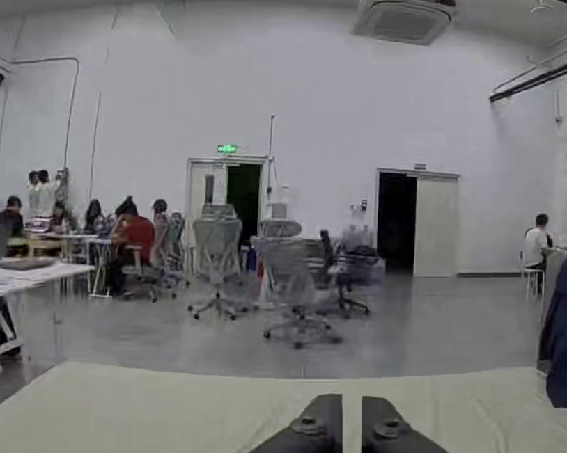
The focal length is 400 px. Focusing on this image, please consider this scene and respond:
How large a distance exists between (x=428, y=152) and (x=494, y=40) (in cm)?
316.2

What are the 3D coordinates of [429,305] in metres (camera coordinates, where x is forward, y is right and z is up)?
(4.910, 1.898, -1.062)

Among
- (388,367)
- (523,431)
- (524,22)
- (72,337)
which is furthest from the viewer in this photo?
(524,22)

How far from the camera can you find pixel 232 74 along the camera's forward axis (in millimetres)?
7352

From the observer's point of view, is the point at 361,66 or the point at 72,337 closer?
the point at 72,337

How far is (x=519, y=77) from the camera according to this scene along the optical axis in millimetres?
6940

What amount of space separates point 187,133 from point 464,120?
18.148ft

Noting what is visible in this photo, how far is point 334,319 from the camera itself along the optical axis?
14.138ft

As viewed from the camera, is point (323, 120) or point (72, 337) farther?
point (323, 120)

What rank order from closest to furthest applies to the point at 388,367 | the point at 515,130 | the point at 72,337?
the point at 388,367 → the point at 72,337 → the point at 515,130

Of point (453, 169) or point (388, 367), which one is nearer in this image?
point (388, 367)

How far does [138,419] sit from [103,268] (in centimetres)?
423.6

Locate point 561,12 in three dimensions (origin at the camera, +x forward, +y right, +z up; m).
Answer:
(5.506, 5.060, 4.152)

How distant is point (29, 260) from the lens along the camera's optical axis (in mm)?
2295

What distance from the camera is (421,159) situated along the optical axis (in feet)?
24.088

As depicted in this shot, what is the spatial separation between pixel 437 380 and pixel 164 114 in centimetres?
723.1

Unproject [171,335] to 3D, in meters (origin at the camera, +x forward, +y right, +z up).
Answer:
(3.499, -1.050, -0.980)

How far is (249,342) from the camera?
3.394m

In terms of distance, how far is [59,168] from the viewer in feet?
24.379

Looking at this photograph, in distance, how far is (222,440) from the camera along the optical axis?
0.974m

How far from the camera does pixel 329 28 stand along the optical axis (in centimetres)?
729.7

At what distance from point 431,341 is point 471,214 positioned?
15.816 ft

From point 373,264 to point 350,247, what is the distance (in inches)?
21.96
